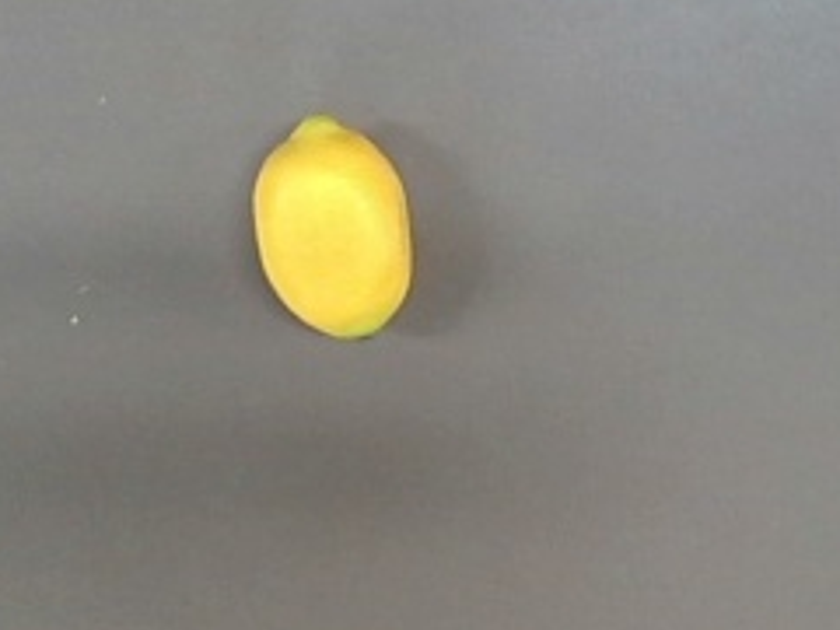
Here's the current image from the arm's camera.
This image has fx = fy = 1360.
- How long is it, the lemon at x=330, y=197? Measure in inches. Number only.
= 3.6
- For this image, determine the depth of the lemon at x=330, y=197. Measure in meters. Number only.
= 0.536
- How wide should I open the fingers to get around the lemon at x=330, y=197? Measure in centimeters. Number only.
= 5.9
